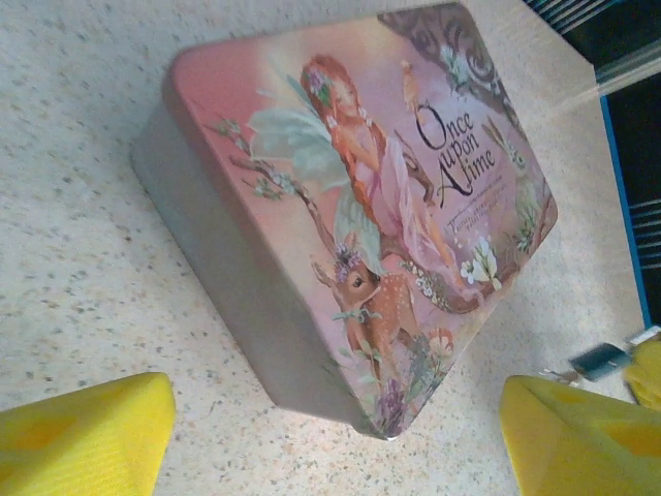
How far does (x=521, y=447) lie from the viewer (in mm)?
84

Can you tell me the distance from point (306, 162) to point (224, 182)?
0.036 m

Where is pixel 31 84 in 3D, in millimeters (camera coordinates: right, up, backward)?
(-142, 77, -189)

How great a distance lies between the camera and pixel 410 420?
17.5cm

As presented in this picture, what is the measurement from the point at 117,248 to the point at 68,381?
6.4 cm

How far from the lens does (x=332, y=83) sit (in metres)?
0.188

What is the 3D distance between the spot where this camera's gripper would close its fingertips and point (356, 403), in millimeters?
76

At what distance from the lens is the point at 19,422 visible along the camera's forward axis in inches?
2.71

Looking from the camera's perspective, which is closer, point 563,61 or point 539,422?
point 539,422

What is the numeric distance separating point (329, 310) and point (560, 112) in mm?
589

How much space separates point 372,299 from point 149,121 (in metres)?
0.127

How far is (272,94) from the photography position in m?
0.165

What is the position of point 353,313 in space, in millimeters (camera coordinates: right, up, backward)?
(10, -28, -169)

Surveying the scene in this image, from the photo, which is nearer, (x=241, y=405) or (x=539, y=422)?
(x=539, y=422)

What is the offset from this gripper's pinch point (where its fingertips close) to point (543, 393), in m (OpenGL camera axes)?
(0.041, 0.006, 0.015)

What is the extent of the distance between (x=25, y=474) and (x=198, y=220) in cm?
13.7

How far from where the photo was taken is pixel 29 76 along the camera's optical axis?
189 mm

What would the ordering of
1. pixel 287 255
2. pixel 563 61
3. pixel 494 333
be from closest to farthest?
1. pixel 287 255
2. pixel 494 333
3. pixel 563 61

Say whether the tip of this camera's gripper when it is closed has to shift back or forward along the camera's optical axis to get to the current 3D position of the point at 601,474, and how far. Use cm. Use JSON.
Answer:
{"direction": "back", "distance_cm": 3.3}

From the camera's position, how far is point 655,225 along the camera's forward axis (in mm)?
687

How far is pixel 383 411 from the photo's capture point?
0.167 meters

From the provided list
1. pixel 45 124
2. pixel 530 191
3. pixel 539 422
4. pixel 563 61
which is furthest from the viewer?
pixel 563 61

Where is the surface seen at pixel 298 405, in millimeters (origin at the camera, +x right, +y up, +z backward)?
(-16, -81, -206)

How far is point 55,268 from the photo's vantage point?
180 millimetres

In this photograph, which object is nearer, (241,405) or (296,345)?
(296,345)

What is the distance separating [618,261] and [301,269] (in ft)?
2.094

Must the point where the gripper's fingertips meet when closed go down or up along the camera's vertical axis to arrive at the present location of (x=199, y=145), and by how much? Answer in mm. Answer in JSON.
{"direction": "up", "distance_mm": 73}
